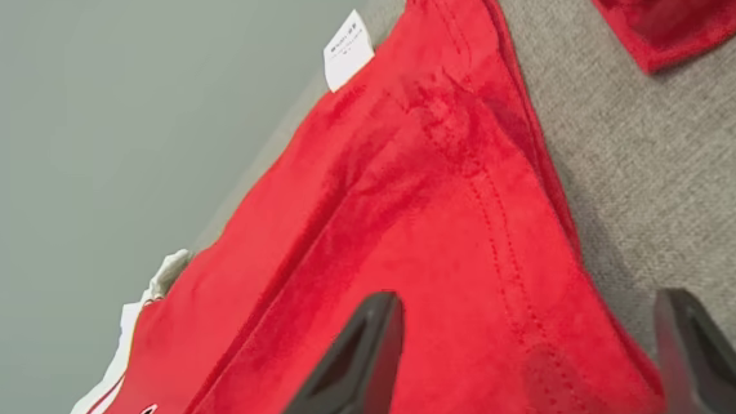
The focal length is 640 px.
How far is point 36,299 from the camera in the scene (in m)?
0.768

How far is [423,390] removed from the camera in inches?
6.07

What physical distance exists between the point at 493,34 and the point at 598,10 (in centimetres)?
3.5

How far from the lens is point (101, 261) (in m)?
0.759

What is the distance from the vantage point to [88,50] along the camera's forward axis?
63.7 cm

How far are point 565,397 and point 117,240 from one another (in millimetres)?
696

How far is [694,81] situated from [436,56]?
94mm

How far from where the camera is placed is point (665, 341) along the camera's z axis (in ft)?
0.302

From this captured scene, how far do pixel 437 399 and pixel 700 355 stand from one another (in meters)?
0.078

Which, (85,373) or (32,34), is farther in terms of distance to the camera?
(85,373)

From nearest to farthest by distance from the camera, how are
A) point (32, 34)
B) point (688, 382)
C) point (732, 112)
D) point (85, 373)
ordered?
point (688, 382) → point (732, 112) → point (32, 34) → point (85, 373)

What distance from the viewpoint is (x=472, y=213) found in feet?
0.530

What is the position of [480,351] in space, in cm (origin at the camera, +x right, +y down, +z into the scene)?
(2.5, 3.3, 14.2)

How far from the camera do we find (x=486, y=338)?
0.142 m

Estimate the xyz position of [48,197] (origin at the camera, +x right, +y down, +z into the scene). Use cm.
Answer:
(-31.0, -0.7, 70.5)

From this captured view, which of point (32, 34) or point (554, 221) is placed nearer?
point (554, 221)

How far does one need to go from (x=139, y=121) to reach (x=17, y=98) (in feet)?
0.327

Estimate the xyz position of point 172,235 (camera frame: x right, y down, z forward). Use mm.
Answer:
(-210, 33, 760)

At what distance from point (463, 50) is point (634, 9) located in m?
0.075

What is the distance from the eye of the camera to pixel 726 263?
0.108 meters

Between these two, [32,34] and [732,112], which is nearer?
[732,112]

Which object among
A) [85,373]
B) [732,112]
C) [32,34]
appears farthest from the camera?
[85,373]

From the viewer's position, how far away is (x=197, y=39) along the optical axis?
0.645 meters
